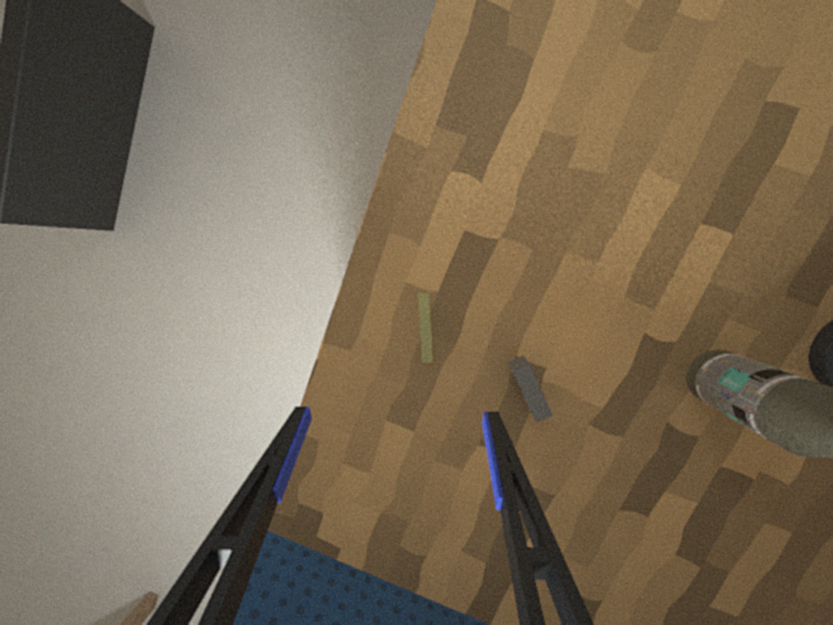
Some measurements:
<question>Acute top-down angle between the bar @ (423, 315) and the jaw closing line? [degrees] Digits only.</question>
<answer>85</answer>
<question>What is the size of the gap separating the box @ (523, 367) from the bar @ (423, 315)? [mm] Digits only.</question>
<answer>87</answer>
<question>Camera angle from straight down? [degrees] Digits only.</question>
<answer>11</answer>
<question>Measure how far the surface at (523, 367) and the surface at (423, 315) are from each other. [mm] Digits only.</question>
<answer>123</answer>
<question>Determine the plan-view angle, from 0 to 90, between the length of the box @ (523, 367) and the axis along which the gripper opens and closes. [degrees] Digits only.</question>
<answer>63</answer>
